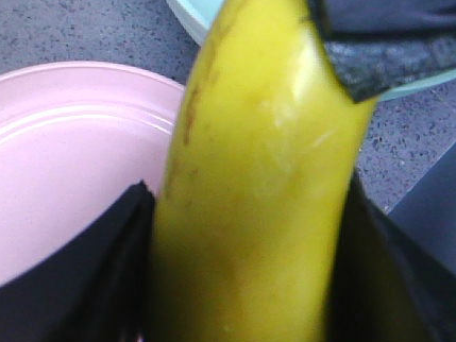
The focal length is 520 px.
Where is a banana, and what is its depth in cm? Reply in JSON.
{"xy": [268, 137], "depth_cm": 9.4}
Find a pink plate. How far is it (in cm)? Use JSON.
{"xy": [30, 153], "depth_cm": 27.1}
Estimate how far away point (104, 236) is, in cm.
9.5
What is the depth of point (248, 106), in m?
0.094
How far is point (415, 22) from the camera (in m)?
0.084
